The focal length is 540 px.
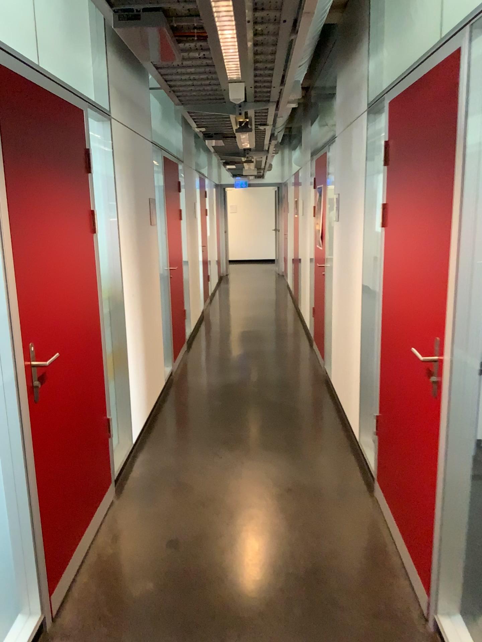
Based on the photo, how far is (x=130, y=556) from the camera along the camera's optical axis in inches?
100.0

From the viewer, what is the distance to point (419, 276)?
7.19 feet

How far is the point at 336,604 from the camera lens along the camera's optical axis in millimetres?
2211

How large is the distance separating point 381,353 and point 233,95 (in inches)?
75.2

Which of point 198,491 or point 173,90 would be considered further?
point 173,90

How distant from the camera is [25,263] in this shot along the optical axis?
1.90m

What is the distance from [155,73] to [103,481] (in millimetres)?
2284

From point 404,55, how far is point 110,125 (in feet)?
5.76

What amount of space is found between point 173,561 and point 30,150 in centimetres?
189

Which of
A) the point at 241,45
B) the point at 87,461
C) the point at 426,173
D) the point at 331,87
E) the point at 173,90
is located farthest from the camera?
the point at 331,87

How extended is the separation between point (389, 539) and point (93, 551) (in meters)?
1.42

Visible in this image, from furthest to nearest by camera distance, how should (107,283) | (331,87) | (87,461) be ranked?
(331,87) > (107,283) > (87,461)

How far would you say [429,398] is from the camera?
2115mm

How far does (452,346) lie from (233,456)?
2.05 metres

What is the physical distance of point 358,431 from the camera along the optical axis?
139 inches

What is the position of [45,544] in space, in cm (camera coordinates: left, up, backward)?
(76, -89, -208)

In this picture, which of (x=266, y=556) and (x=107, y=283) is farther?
(x=107, y=283)

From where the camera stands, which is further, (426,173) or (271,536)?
(271,536)

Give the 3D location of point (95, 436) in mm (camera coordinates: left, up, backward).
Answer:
(755, -640, -2797)

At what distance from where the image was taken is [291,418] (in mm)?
4137

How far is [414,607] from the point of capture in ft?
7.14

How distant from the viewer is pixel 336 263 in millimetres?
4477

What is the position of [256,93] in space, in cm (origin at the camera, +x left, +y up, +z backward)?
(-10, 140, -339)
